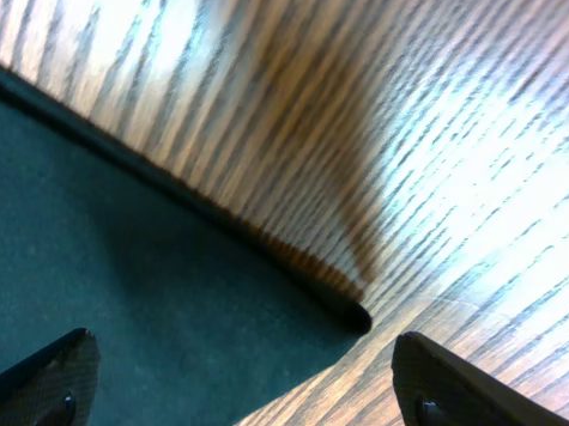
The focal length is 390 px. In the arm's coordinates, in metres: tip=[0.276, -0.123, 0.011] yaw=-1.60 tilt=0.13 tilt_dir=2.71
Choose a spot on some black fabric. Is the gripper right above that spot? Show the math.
Black fabric: at (28, 244)
Going straight down, the gripper lands at: (247, 295)
Error right in the image: about -0.062 m
Error up in the image: about 0.013 m
Image right, in the arm's axes = (cos(yaw), sin(yaw)) = (cos(-1.60), sin(-1.60)) = (-0.029, -1.000)
Image up, in the arm's axes = (-sin(yaw), cos(yaw)) = (1.000, -0.029)
Move = error right * image right + error up * image up = -0.062 * (-0.029, -1.000) + 0.013 * (1.000, -0.029) = (0.015, 0.062) m
New position = tip + move = (0.276, -0.123) + (0.015, 0.062) = (0.291, -0.061) m
Distance to move = sqrt(0.015^2 + 0.062^2) = 0.064 m
Lined up (within 0.02 m)? 0.064 >= 0.02, so no
